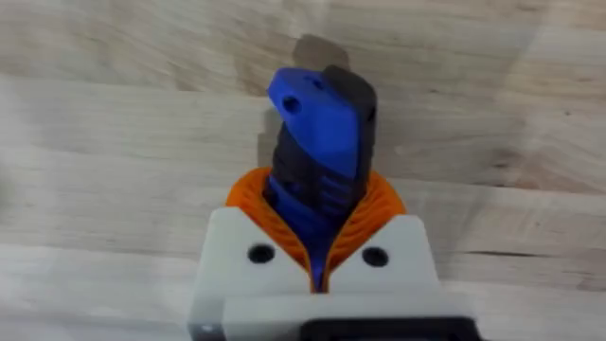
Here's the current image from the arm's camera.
distance from camera to pixel x=311, y=59 in inches? Round it. Write numbers in words.
Answer:
seven inches
Figure out whether pixel x=438, y=183 or pixel x=450, y=276 is nearer the camera.
Answer:
pixel x=438, y=183
Give me the direct distance from pixel x=142, y=46 to pixel x=311, y=59. In inches, please. Round it. Write numbers in words.
Answer:
three inches
is pixel x=451, y=232 behind pixel x=493, y=301 depth-wise
Yes or no?
Answer:
no
Between pixel x=142, y=46 and pixel x=63, y=140, what's closest to the camera?
Answer:
pixel x=142, y=46
What's the 3D distance pixel x=63, y=140 to pixel x=450, y=276 in inches? Round it. Write numbers in words.
Answer:
eleven inches
